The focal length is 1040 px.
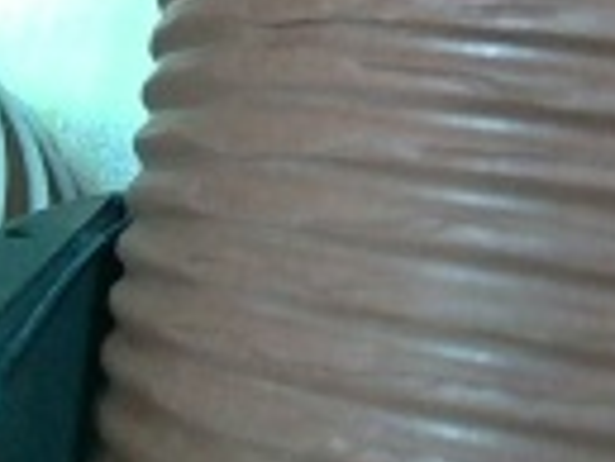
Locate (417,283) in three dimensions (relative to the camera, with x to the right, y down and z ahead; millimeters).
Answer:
(6, 3, 55)

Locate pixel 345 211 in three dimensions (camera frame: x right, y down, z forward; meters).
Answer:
(0.002, -0.001, 0.057)

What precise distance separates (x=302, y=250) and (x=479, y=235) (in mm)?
10

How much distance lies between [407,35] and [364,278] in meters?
0.01

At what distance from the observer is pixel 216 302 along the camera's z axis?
6.2cm

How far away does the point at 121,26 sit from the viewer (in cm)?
20.0

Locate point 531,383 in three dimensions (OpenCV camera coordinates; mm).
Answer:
(11, 8, 52)

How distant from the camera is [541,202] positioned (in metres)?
0.05

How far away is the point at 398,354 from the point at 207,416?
0.01 m

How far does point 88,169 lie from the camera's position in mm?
190

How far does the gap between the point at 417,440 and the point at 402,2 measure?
0.02 m

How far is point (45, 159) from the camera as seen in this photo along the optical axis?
184 millimetres

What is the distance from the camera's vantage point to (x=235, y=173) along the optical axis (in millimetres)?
62

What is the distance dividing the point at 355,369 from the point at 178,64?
25 mm

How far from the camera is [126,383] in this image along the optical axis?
69 millimetres

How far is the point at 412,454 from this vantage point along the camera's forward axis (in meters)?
0.05

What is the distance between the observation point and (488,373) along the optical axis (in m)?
0.05
